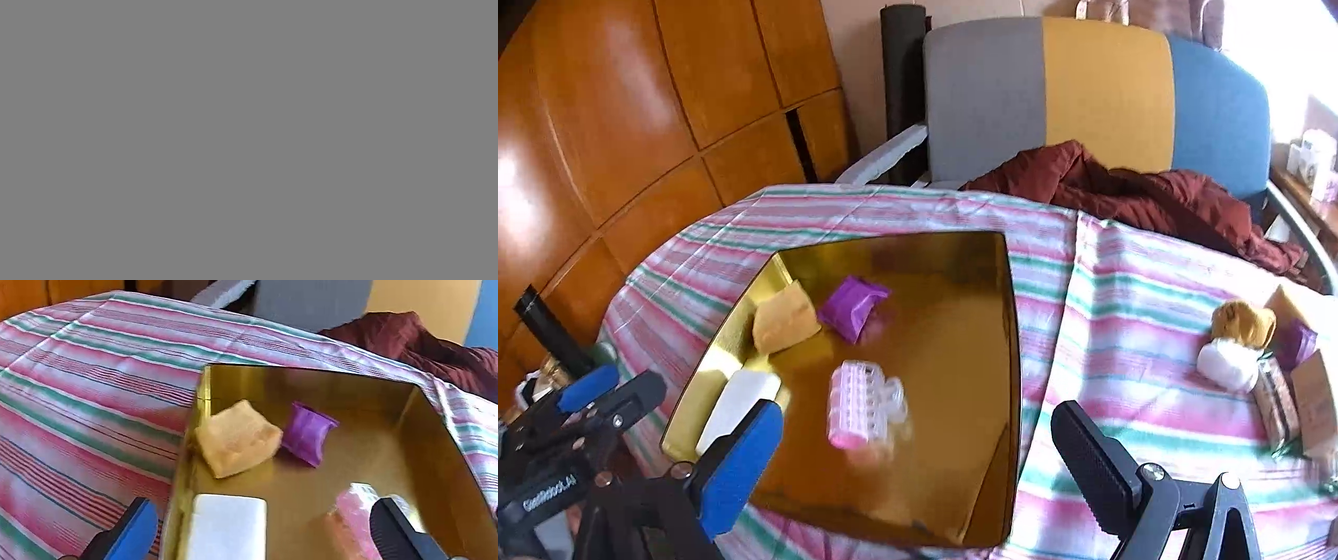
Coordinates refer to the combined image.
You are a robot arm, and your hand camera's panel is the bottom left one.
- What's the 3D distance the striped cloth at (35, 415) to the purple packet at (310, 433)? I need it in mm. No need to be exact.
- 341 mm
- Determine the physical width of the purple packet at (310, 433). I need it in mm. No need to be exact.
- 45 mm
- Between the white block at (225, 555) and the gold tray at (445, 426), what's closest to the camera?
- the white block
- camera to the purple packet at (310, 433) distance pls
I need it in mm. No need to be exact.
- 314 mm
